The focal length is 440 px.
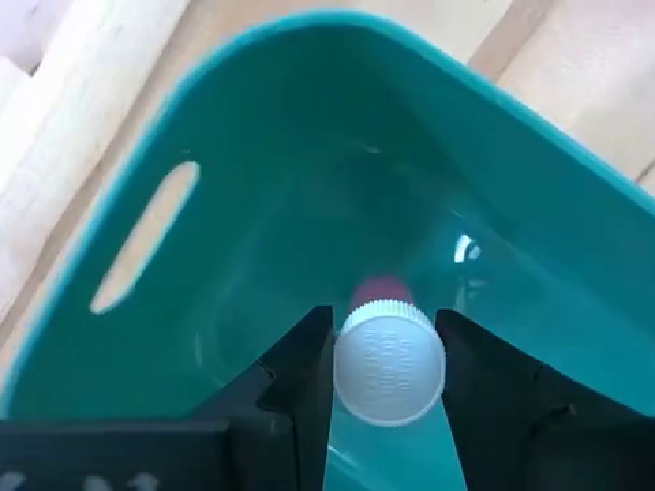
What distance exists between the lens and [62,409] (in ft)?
0.383

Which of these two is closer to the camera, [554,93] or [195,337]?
[554,93]

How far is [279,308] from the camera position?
0.572 ft

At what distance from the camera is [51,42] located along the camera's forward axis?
6.81 inches

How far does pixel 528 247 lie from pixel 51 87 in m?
0.191

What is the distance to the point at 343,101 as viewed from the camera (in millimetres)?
125

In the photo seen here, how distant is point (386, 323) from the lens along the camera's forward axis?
0.321 feet

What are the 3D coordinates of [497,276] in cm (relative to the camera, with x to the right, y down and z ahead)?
(6.4, 1.2, 16.2)

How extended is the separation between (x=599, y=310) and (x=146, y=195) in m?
0.157

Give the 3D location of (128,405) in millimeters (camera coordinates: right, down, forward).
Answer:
(-61, 50, 138)

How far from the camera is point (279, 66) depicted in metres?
0.094

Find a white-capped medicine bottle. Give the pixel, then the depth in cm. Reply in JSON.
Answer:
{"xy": [388, 363], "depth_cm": 9.9}

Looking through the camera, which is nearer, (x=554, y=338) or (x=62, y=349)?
(x=62, y=349)

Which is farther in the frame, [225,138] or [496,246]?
[496,246]

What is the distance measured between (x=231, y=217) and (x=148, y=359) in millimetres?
55

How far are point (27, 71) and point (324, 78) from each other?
0.453 ft

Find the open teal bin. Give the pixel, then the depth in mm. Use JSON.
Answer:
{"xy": [561, 206], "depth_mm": 112}

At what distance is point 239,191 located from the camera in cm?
14.2

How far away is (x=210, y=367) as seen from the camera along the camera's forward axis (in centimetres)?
18.0
